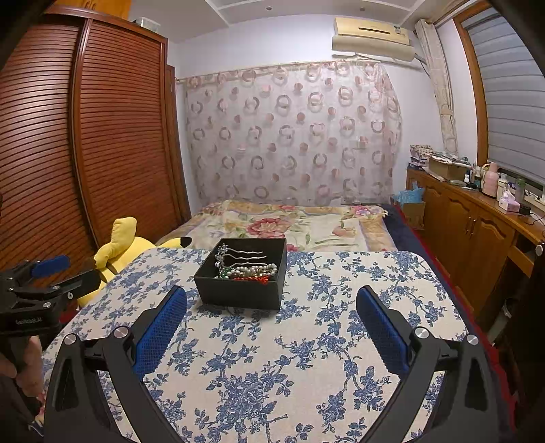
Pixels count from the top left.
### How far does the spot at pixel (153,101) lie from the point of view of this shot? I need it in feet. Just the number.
3.3

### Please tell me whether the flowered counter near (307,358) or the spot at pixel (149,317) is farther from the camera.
flowered counter near (307,358)

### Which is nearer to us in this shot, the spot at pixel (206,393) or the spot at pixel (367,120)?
spot at pixel (206,393)

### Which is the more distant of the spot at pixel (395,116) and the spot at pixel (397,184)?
spot at pixel (397,184)

